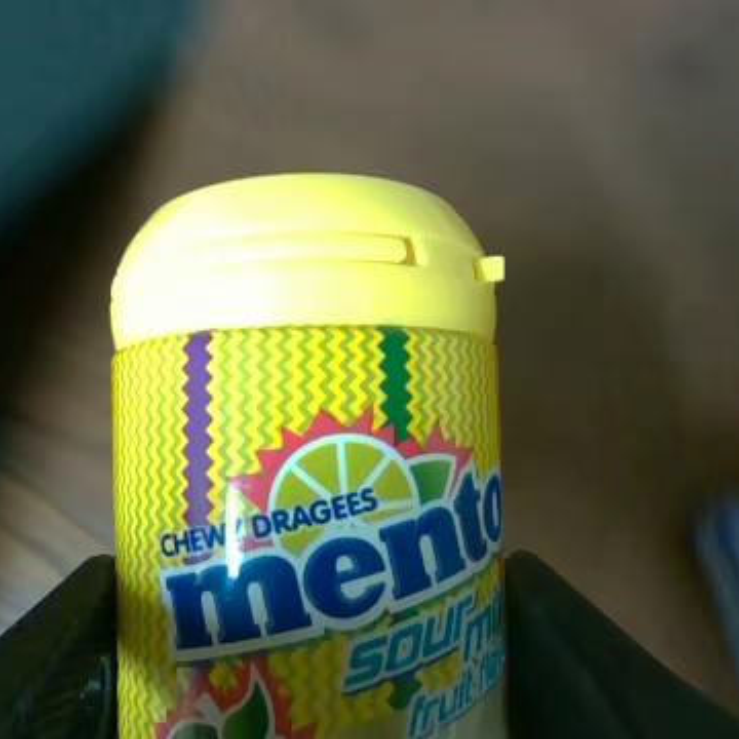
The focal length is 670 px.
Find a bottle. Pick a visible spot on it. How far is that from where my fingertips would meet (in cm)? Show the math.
Where the fingertips would meet: pixel (300, 611), depth ≈ 9.5 cm
Bottle: pixel (304, 372), depth ≈ 7.4 cm
Forward = object depth - fingertip depth = 7.4 - 9.5 = -2.1 cm
Right of the fingertips ≈ 0.1 cm
Down from the fingertips ≈ -3.4 cm
Straight-line distance = √(forward² + right² + down²) = √((-2.1)² + 0.1² + (-3.4)²) = 4.0 cm
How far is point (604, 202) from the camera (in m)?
0.234
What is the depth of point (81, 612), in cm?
7.7
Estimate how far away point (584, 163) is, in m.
0.240
